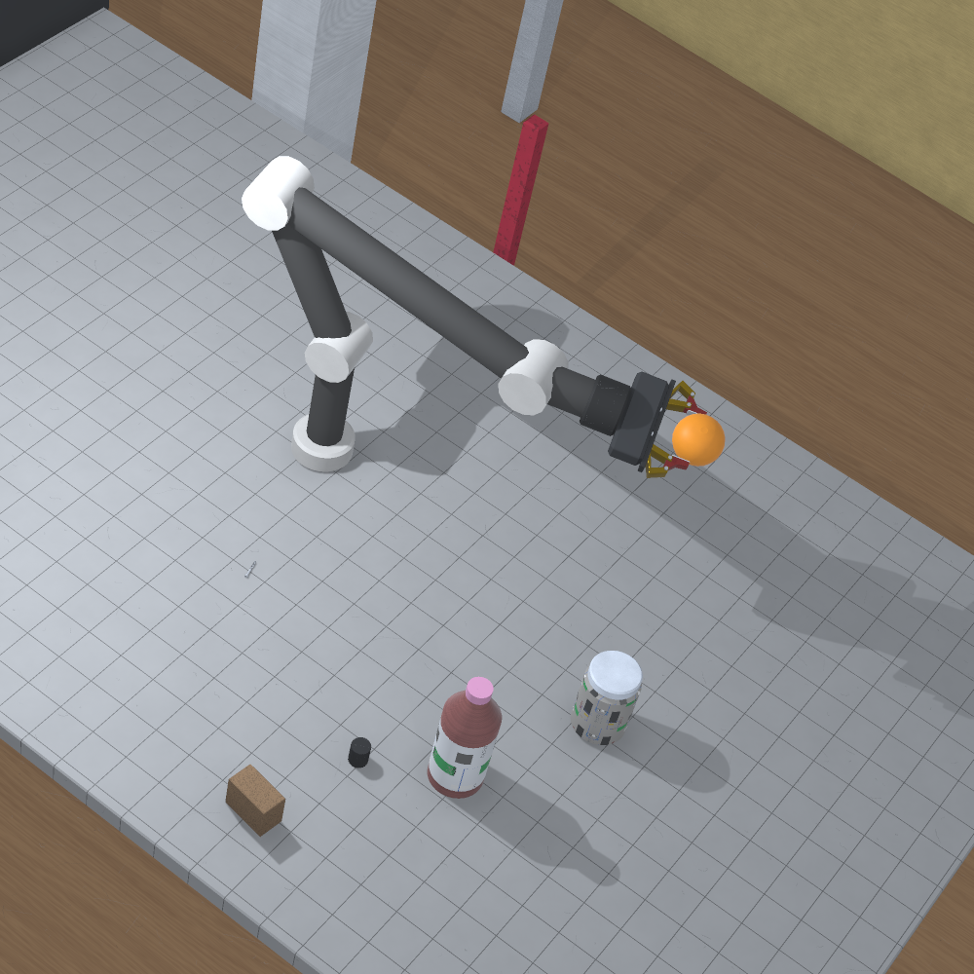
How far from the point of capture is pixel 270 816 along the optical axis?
243.1cm

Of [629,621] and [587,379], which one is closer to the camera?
[587,379]

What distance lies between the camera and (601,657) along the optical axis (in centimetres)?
256.3

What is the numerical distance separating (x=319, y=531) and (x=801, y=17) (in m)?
2.51

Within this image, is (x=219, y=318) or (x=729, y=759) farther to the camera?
(x=219, y=318)

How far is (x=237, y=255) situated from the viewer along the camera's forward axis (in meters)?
3.08

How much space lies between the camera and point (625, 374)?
3.05 metres

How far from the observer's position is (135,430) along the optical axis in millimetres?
2823

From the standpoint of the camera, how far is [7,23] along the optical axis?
3214 millimetres

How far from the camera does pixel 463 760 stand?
2.47 metres

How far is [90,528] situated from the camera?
8.864 ft

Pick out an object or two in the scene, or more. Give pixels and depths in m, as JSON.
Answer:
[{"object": "jar", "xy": [607, 697], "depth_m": 2.545}, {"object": "box", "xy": [255, 800], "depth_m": 2.422}]

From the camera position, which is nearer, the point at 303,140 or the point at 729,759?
the point at 729,759

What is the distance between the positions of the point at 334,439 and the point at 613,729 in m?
0.55

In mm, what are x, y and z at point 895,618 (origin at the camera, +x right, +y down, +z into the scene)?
(540, 174, 2832)

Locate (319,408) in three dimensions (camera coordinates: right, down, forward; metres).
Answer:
(-0.216, -0.101, 2.765)

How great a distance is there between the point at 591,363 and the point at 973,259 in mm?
1948

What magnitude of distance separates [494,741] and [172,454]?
63.5 centimetres
